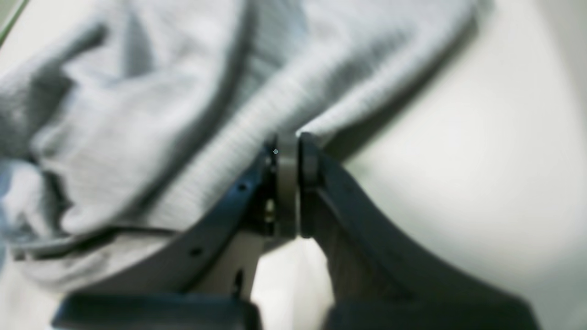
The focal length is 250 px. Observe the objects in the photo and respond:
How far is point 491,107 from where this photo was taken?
121mm

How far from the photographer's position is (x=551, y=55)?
12.0 centimetres

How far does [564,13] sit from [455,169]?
0.100 meters

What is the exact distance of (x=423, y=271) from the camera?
0.052m

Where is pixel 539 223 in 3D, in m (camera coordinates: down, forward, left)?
(0.024, 0.101, -0.100)

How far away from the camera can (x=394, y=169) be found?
12.6 centimetres

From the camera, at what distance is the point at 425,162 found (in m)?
0.122

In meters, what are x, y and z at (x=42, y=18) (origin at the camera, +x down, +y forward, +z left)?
(-0.194, 0.324, 0.332)

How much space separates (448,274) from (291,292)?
8.5cm

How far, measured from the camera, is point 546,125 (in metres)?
0.112

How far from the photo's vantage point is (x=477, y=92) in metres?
0.125

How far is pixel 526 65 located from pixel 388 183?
3.54 inches

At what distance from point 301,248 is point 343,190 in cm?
5.8

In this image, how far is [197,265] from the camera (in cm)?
5.5

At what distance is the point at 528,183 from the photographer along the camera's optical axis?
4.21 inches

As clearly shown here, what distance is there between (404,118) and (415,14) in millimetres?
64

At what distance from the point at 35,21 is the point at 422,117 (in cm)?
48.6

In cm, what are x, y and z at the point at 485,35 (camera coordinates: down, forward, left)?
(-7.0, 13.4, -10.3)
